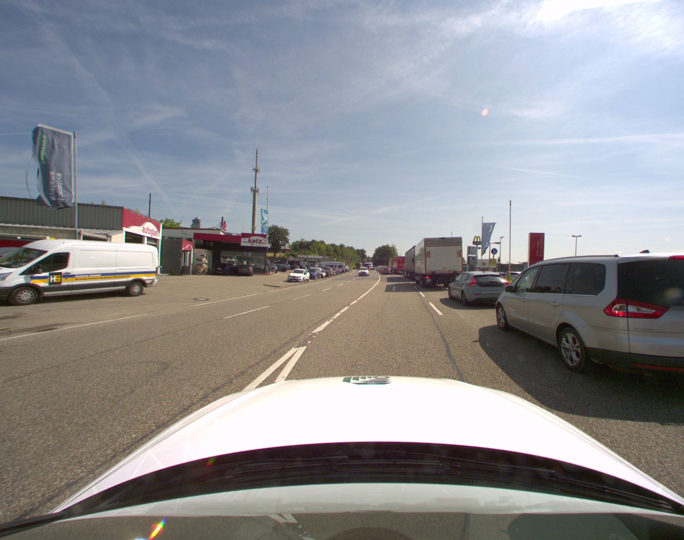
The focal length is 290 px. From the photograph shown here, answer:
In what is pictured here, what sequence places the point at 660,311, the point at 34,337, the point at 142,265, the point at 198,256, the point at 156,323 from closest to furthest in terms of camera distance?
the point at 660,311 → the point at 34,337 → the point at 156,323 → the point at 142,265 → the point at 198,256

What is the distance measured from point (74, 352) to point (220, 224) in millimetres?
37356

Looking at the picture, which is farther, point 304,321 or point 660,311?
point 304,321

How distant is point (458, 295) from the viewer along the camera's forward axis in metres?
12.4

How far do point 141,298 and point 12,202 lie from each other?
12699 millimetres

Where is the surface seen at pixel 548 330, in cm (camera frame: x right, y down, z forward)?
(354, 103, 469)

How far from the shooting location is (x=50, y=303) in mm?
12057

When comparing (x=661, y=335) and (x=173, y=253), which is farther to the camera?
(x=173, y=253)

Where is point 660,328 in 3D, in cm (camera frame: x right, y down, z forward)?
(369, 66, 308)

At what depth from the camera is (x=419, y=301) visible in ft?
42.8

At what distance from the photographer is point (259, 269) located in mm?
40758

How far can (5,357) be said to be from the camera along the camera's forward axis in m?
5.78

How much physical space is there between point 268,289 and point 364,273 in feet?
104

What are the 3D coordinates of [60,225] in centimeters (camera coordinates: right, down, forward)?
(-1776, -279, 1971)

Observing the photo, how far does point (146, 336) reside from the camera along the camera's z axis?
281 inches

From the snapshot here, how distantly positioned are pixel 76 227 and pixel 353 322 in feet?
54.2

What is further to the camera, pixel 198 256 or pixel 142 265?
pixel 198 256

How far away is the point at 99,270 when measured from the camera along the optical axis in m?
13.2

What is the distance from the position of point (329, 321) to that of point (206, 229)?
116ft

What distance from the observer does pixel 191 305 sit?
1406 cm

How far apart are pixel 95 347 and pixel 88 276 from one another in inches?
341

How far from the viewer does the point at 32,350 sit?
6.20 metres

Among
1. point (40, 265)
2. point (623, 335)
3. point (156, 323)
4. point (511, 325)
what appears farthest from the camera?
point (40, 265)
